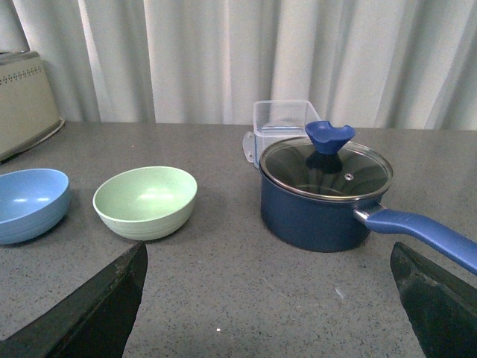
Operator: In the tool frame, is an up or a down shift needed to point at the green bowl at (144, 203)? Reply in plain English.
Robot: In gripper coordinates, pointing straight at the green bowl at (144, 203) requires the gripper to move down.
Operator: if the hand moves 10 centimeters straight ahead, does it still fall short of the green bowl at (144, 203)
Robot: yes
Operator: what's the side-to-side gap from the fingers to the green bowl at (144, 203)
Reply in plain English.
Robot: The sideways correction needed to align the end effector with the green bowl at (144, 203) is 6.0 inches left.
